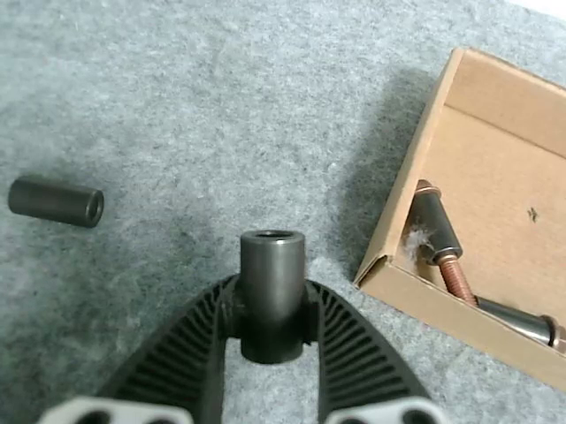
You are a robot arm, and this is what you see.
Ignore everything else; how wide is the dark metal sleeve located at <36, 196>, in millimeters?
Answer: Somewhere near 17 mm.
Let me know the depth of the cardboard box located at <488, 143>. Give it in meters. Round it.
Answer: Estimated at 0.25 m.
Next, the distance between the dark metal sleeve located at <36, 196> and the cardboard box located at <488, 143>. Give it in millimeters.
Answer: It comes to 247 mm.
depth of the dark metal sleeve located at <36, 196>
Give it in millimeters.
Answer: About 168 mm.
